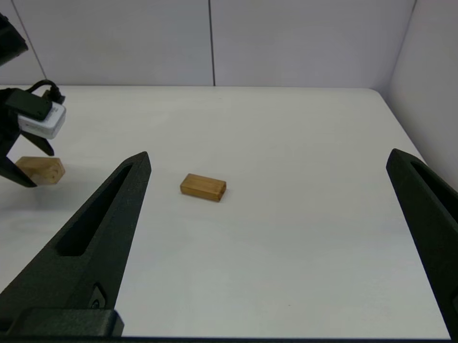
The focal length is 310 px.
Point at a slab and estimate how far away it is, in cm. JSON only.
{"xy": [203, 187], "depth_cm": 40.5}
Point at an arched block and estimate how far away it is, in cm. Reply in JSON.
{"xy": [41, 169], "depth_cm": 41.0}
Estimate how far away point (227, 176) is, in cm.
44.2
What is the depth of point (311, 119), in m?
0.571
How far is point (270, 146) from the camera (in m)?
0.503
